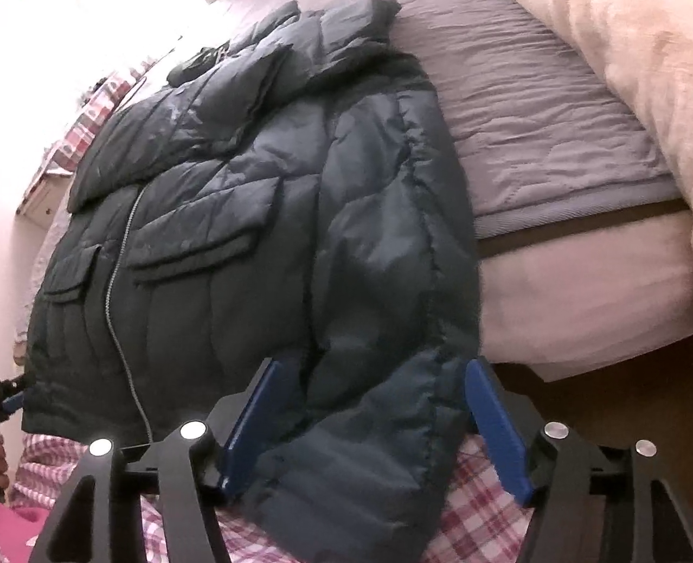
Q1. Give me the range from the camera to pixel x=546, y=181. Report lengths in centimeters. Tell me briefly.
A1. Pixel x=546, y=181 has a depth from the camera of 17.3 cm.

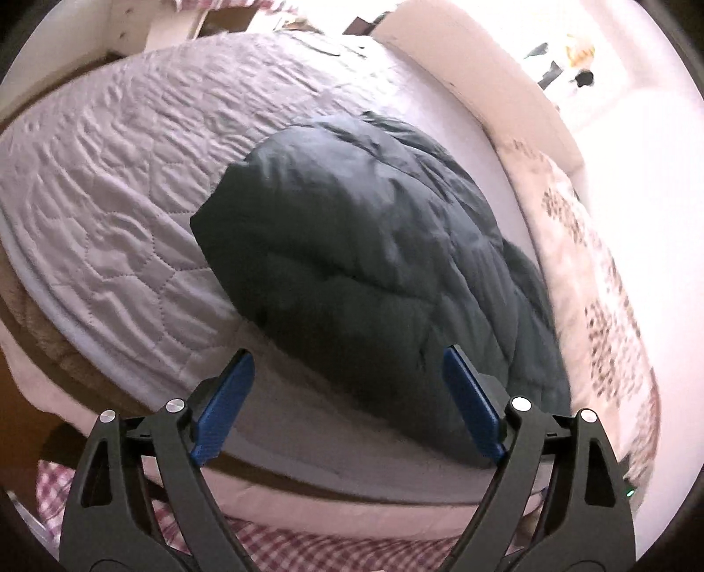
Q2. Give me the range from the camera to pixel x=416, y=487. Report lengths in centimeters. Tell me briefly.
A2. Pixel x=416, y=487 has a depth from the camera of 16.8 cm.

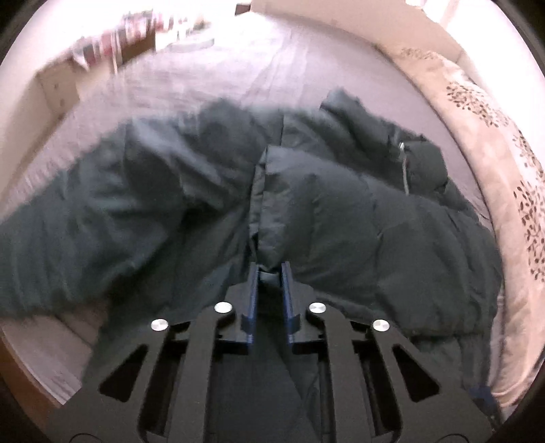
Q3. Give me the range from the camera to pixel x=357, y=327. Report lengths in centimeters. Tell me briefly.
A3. Pixel x=357, y=327 has a depth from the camera of 7.4 cm.

